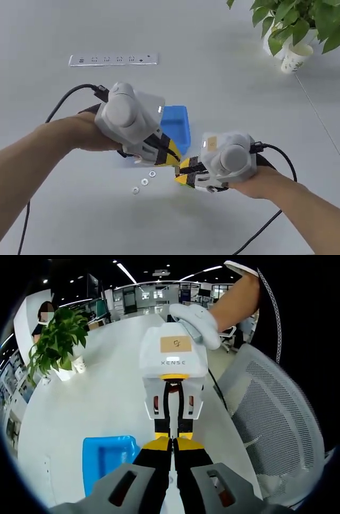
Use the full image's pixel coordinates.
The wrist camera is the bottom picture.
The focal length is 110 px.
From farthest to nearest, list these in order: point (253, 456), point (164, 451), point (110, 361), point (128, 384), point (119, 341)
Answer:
point (119, 341), point (110, 361), point (128, 384), point (253, 456), point (164, 451)

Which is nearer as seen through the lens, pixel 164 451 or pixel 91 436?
pixel 164 451

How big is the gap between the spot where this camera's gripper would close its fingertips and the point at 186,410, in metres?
0.052

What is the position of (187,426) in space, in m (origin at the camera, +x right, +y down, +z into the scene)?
(0.023, 0.057, 0.156)

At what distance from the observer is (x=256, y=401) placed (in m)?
0.222

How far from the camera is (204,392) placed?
0.311 metres

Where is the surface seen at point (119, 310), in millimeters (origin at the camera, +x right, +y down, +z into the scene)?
(-2559, -3711, 4103)

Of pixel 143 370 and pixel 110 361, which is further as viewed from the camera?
pixel 110 361

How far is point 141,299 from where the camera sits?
4073 mm

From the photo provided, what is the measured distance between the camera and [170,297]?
13.560 ft

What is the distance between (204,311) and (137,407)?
26.5 cm

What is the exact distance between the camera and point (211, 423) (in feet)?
0.805

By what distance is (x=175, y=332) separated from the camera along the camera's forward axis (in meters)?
0.089

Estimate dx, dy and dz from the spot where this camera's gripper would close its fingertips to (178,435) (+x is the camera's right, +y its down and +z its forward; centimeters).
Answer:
(0.6, 1.4, 4.2)

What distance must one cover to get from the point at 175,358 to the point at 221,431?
0.220m

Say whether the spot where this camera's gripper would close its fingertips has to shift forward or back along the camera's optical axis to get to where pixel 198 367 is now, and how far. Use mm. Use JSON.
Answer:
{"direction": "back", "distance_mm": 26}

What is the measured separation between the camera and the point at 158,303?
431.7cm

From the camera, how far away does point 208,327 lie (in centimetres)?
8.4

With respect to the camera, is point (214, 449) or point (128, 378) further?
point (128, 378)

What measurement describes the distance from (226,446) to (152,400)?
0.190 metres

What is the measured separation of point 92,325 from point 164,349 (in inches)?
117.69

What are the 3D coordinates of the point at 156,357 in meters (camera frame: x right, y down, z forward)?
(-0.012, -0.023, 0.087)

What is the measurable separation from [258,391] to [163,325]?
0.876ft

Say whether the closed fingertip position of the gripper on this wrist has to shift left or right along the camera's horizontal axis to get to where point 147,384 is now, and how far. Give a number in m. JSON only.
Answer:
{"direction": "left", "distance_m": 0.039}

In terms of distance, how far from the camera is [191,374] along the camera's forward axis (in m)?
0.093

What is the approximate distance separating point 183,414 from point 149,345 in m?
0.106

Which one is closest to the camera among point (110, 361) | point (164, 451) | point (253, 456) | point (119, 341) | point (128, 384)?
point (164, 451)
